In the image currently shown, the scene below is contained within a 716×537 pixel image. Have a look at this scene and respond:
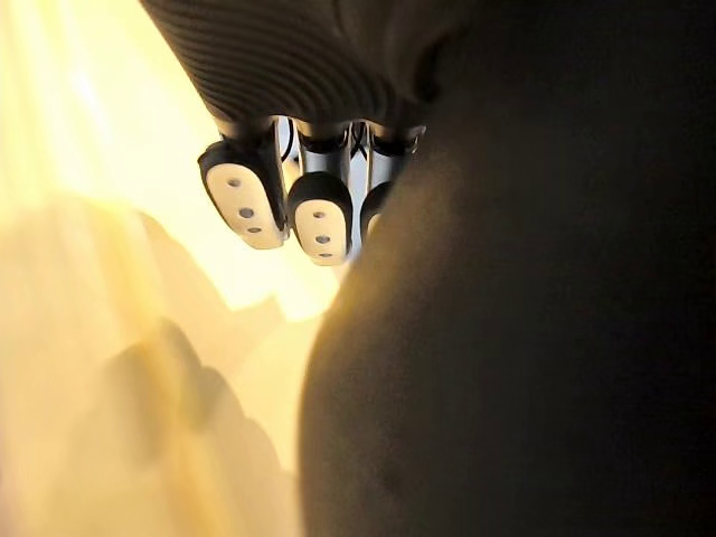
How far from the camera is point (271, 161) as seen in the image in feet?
0.318

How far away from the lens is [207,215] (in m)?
0.176

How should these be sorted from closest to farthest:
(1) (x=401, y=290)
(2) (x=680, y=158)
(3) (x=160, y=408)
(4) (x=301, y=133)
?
(2) (x=680, y=158) < (1) (x=401, y=290) < (4) (x=301, y=133) < (3) (x=160, y=408)

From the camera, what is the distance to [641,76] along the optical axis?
40 millimetres

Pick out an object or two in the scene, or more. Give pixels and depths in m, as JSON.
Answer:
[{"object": "dark housing", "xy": [536, 335], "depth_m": 0.047}]

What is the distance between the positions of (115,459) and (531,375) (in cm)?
13.0

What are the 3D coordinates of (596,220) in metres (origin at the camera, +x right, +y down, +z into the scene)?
(0.029, -0.008, 0.043)

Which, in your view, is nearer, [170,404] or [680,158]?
[680,158]

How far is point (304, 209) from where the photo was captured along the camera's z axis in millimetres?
103

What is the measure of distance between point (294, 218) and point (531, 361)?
0.082 m

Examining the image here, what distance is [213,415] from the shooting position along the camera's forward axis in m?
0.129

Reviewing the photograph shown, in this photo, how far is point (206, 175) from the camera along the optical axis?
91mm

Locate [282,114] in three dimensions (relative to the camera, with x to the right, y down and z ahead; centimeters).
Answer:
(-2.0, -3.9, 7.8)

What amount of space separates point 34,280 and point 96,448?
6.1 cm

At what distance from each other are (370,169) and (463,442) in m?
0.074

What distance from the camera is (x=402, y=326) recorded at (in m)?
0.060

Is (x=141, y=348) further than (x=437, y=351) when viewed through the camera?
Yes

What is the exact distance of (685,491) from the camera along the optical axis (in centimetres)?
3.7
